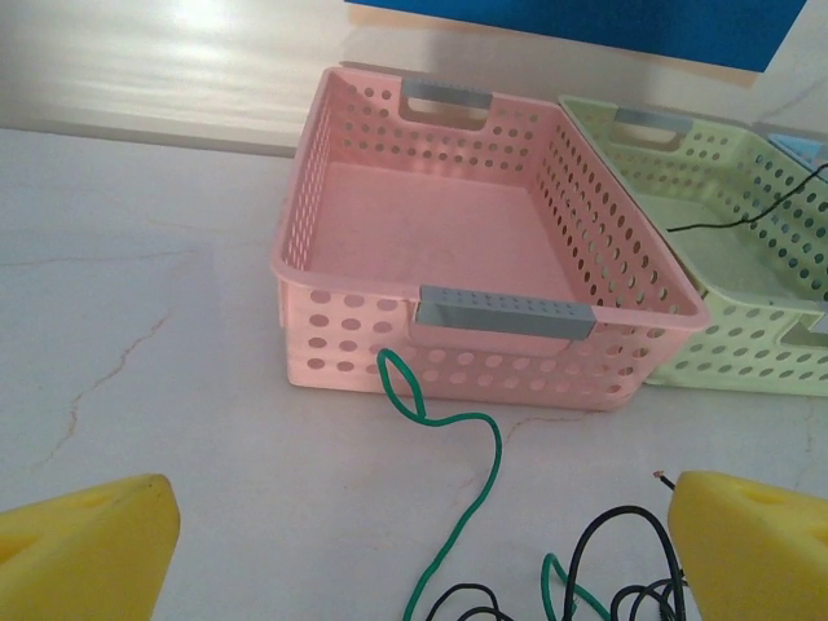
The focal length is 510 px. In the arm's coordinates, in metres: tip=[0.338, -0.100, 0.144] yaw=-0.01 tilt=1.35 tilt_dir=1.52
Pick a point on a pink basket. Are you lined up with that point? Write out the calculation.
Pink basket: pixel (337, 322)
Going straight down, the gripper lands: below the image
Gap right in the image ≈ -0.025 m
Gap up in the image ≈ 0.122 m
Image right, in the arm's axes = (cos(yaw), sin(yaw)) = (cos(-0.01), sin(-0.01)) = (1.000, -0.010)
Image up, in the arm's axes = (-sin(yaw), cos(yaw)) = (0.010, 1.000)
Move = gap right * image right + gap up * image up = -0.025 * (1.000, -0.010) + 0.122 * (0.010, 1.000) = (-0.024, 0.122) m
Goal = tip + move = (0.338, -0.100) + (-0.024, 0.122) = (0.314, 0.022) m
Distance to move = sqrt((-0.024)^2 + 0.122^2) = 0.124 m
Lined up (within 0.02 m)? 0.124 >= 0.02, so no
